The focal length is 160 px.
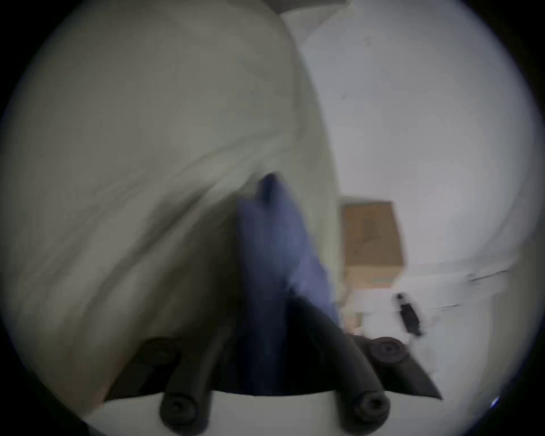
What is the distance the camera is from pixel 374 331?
7.412 feet

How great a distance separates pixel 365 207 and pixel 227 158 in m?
1.454

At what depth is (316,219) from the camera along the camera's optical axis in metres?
0.351

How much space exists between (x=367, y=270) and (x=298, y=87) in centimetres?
111.1

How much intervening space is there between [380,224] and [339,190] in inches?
17.18

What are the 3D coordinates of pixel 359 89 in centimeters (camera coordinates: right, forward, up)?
(48.1, 62.2, 72.0)

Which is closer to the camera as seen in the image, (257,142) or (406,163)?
(257,142)

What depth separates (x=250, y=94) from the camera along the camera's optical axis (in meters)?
0.127

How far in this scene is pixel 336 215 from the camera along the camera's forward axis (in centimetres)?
88.2

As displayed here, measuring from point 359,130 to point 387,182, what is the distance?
0.497 meters

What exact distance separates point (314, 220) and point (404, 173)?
112.4cm

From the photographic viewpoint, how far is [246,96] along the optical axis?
121mm

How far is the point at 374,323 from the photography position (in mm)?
2347

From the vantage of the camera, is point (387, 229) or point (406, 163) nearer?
point (406, 163)

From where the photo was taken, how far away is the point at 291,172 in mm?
216

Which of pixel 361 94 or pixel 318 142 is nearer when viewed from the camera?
pixel 318 142

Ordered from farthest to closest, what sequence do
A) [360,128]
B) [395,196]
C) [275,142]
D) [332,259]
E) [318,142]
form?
[395,196] → [360,128] → [332,259] → [318,142] → [275,142]

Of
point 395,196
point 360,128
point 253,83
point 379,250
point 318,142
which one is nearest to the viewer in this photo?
point 253,83

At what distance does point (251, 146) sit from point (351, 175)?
118.0 cm

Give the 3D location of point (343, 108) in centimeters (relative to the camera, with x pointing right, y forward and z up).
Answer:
(41.2, 74.5, 64.8)

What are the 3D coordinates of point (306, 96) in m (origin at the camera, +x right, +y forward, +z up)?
(0.105, 0.405, 0.383)

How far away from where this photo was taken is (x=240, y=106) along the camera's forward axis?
11.4 cm

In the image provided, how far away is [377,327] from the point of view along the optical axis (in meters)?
2.275
